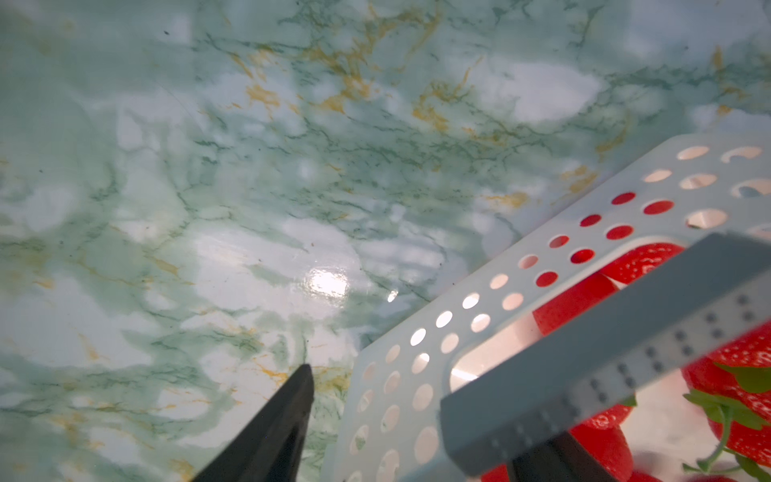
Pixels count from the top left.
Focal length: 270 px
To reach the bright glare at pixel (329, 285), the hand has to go left.
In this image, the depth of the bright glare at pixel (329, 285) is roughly 0.143 m.
